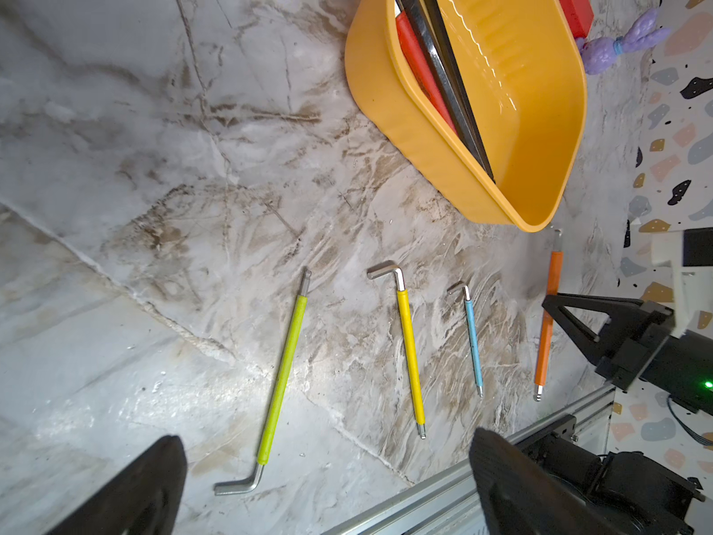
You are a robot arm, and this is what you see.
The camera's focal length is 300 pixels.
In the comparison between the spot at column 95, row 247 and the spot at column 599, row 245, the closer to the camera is the spot at column 95, row 247.
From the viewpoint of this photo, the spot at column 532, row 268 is 42.8 cm away.
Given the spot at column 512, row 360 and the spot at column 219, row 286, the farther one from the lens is the spot at column 512, row 360.
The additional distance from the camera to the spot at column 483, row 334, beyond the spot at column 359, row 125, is 13.1 cm.
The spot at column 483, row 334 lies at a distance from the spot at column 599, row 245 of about 32.5 cm.
